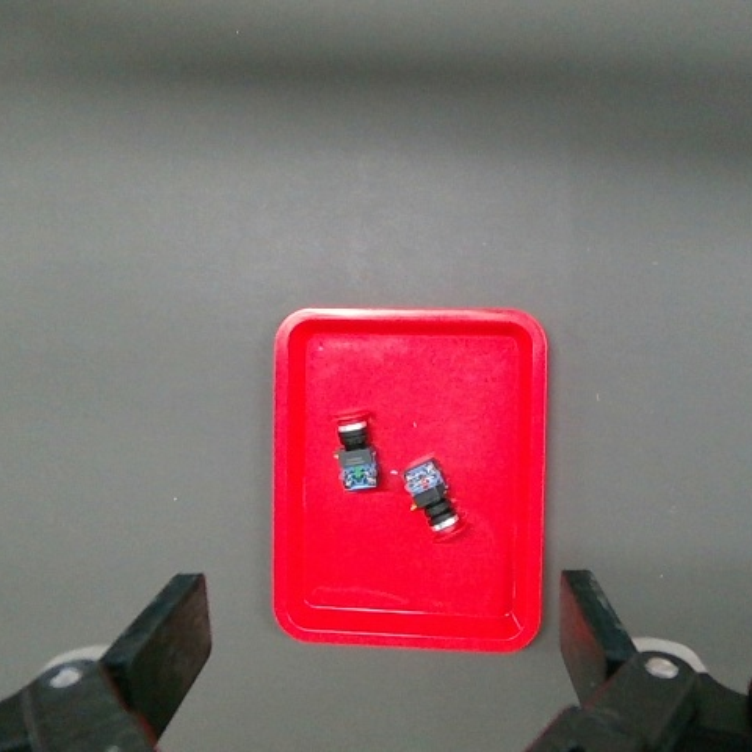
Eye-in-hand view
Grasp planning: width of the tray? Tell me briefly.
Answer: From the image, the width of the tray is estimated at 27 cm.
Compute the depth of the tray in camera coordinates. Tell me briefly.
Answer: The estimated depth of the tray from the camera is 61 cm.
